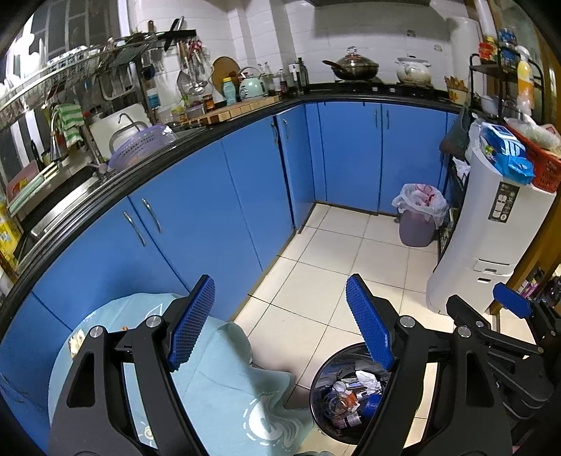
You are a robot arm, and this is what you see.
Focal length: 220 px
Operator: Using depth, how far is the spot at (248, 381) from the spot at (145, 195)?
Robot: 19.6 inches
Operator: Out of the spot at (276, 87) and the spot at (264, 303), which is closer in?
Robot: the spot at (264, 303)
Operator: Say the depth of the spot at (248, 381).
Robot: 9.1 inches
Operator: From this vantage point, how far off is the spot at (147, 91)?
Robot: 30.4 inches
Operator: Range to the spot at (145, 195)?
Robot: 19.3 inches
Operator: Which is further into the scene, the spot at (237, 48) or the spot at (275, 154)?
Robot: the spot at (237, 48)
